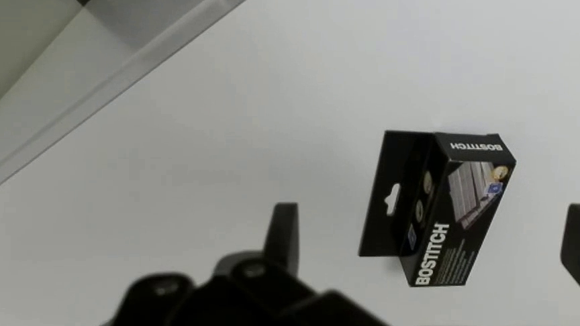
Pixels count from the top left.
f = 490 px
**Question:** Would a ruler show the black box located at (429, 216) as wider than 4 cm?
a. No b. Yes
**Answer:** b.

